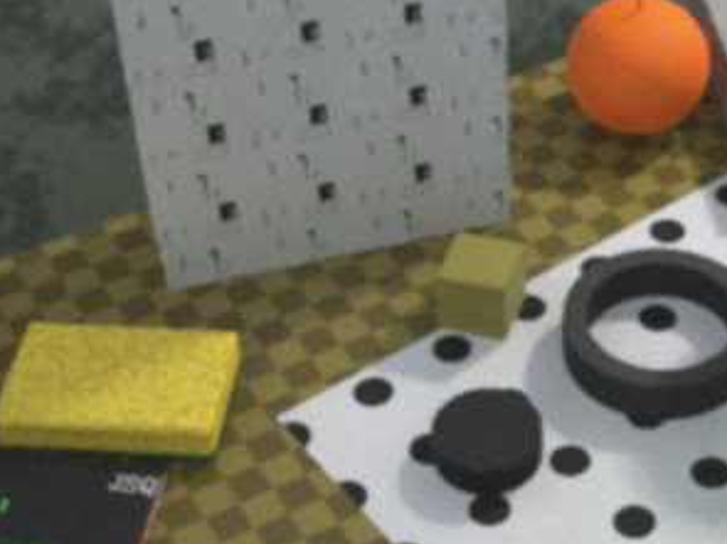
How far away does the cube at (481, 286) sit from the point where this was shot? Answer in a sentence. From the viewpoint of this photo, the cube at (481, 286) is 966mm away.
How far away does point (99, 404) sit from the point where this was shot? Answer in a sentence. From the viewpoint of this photo, point (99, 404) is 942mm away.
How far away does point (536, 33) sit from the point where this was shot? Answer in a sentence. From the viewpoint of this photo, point (536, 33) is 1406mm away.
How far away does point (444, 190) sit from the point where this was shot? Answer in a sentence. From the viewpoint of this photo, point (444, 190) is 1028mm away.
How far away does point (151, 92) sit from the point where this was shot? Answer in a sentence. From the viewpoint of this photo, point (151, 92) is 944mm away.
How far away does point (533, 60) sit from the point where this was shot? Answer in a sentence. From the viewpoint of this photo, point (533, 60) is 1422mm away.
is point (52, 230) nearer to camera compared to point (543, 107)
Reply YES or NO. NO
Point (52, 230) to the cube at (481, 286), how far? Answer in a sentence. The distance of point (52, 230) from the cube at (481, 286) is about 438mm.
